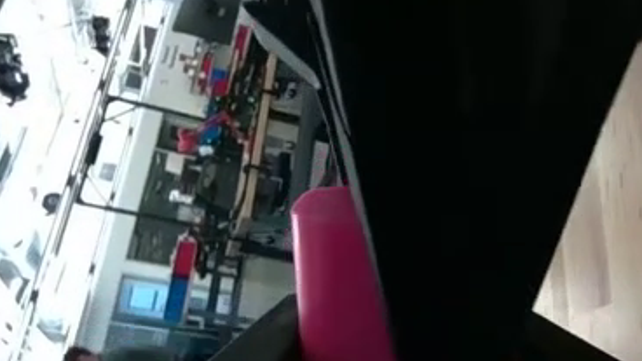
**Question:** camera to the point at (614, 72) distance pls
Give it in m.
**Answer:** 0.05

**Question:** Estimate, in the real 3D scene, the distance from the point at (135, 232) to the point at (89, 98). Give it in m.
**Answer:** 0.96

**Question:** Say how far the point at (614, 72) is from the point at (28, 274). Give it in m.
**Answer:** 4.25

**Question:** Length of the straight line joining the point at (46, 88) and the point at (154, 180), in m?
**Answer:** 0.89

